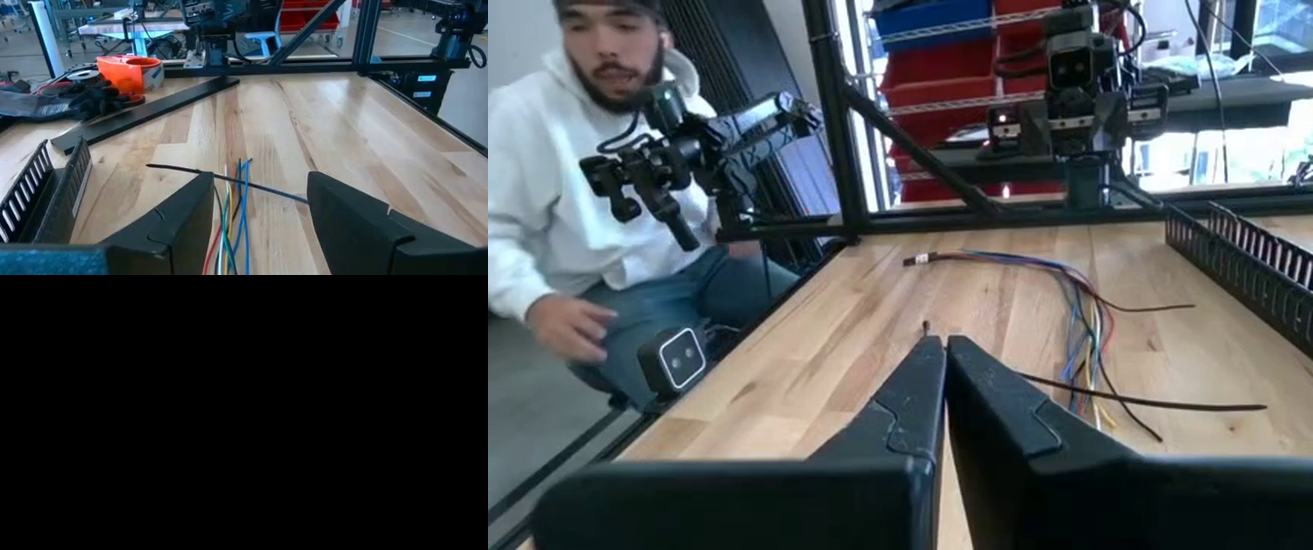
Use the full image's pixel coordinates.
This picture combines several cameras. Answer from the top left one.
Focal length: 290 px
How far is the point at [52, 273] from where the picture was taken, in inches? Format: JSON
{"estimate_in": 1.4}

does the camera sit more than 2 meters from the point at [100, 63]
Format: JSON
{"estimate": false}

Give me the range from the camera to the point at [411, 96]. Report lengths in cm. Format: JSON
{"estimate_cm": 78.5}

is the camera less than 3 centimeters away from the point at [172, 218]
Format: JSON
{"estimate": false}

